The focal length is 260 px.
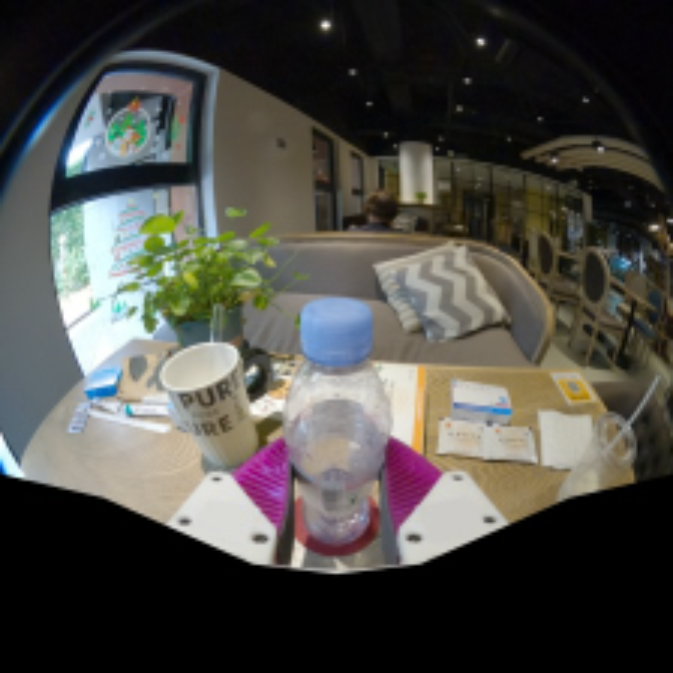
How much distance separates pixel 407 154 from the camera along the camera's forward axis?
3963 mm

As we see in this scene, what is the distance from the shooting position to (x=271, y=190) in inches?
85.67

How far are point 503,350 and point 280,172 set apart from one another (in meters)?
2.53

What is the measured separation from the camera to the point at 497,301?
1.00m

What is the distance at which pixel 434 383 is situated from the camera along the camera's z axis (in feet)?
1.34

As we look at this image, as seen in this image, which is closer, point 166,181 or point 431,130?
point 166,181

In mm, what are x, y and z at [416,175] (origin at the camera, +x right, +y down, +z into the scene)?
(1464, -2993, 4114)

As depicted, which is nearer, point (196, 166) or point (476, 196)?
point (196, 166)

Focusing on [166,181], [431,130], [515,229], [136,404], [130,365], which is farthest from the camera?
[515,229]

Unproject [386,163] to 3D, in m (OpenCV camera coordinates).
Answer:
(1.130, -4.044, 5.161)

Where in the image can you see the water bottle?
(338, 431)

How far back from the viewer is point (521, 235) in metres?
4.57

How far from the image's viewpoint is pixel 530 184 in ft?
12.98

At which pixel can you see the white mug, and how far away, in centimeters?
(208, 398), 21.8 centimeters

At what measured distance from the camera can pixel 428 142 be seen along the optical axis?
12.344 ft

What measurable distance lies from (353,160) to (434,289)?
4840mm

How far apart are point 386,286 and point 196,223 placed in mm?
1370

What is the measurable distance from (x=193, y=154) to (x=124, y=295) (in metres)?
1.06

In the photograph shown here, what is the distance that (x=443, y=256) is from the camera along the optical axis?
109.8 centimetres
